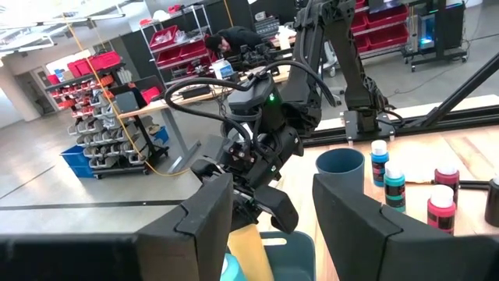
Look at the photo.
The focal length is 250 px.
1. Which would be the incorrect pick if the instruction was 'take the one on the left in this view', the dark blue cup or the red bottle at pixel 439,219?
A) the red bottle
B) the dark blue cup
A)
2. Using the usual image convention with the origin at the top-left corner, which has a smaller row index: the dark blue cup or the red bottle at pixel 439,219?
A) the red bottle
B) the dark blue cup
B)
3. If the camera rolled a half turn around its lens axis, which side of the image would the red bottle at pixel 439,219 be on, left or right?
A) right
B) left
B)
4. Would shifting the gripper to the right, as the camera sees it, shrink its sideways misalignment with the dark blue cup?
A) no
B) yes
B)
